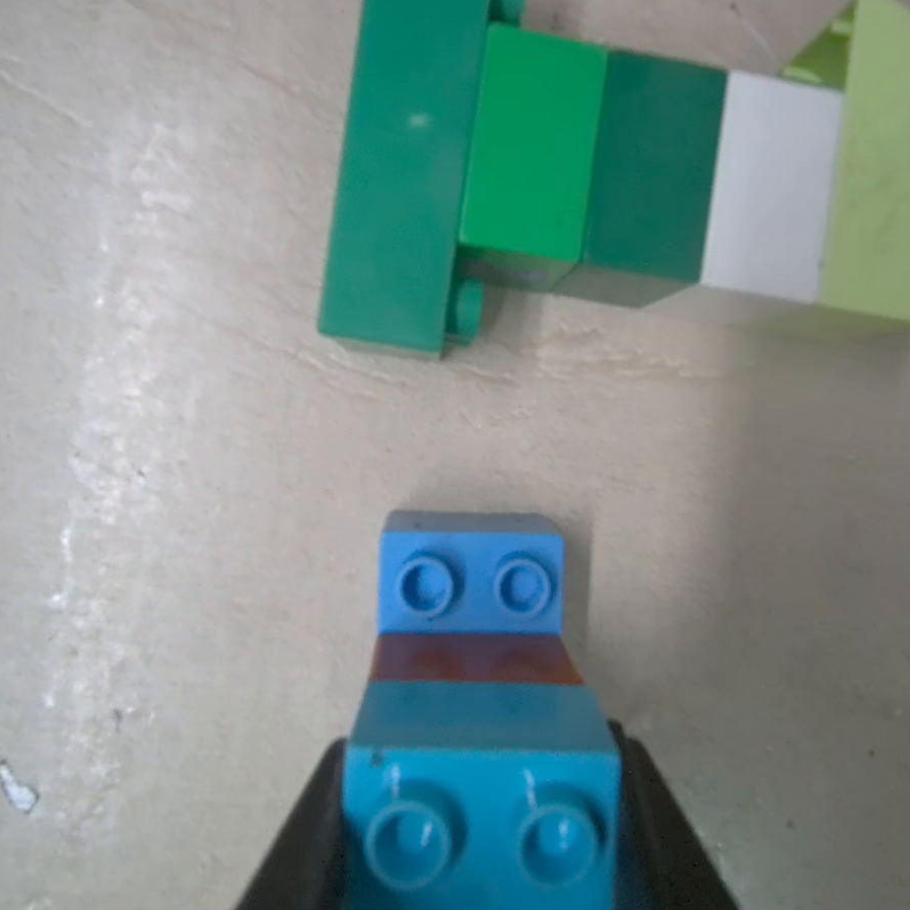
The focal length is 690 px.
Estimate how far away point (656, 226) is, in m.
0.10
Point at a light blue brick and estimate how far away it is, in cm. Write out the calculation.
Location: (480, 777)
Edges: (347, 849), (616, 855)
Apparent span = √((616 - 347)² + (855 - 849)²) = 269 px
Actual span ≈ 2.8 cm
Depth = focal length × actual span / apparent span = 690 × 2.8 / 269 = 7.2 cm
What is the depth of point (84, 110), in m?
0.12
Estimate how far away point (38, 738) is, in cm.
12.2
